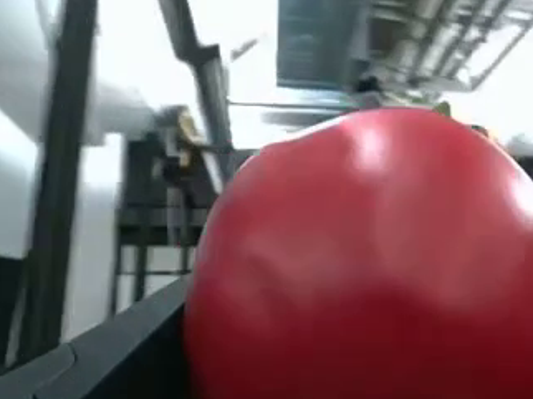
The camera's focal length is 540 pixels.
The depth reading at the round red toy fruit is 2.9 in.
